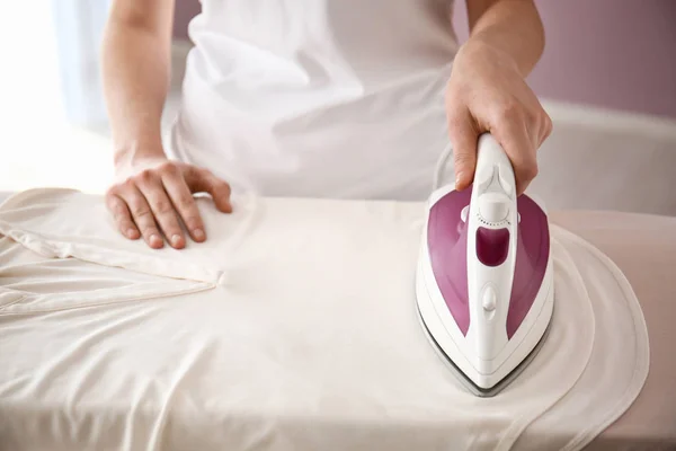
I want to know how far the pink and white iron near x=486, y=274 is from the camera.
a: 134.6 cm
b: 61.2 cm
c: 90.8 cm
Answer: c: 90.8 cm
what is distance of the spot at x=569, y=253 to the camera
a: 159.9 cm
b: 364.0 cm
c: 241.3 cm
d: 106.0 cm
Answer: d: 106.0 cm
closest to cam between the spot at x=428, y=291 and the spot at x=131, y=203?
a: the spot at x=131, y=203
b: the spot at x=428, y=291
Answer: b: the spot at x=428, y=291
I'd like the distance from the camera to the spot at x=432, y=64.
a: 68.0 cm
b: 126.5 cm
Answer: b: 126.5 cm
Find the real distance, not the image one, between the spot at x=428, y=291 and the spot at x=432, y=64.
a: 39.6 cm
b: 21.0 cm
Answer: a: 39.6 cm
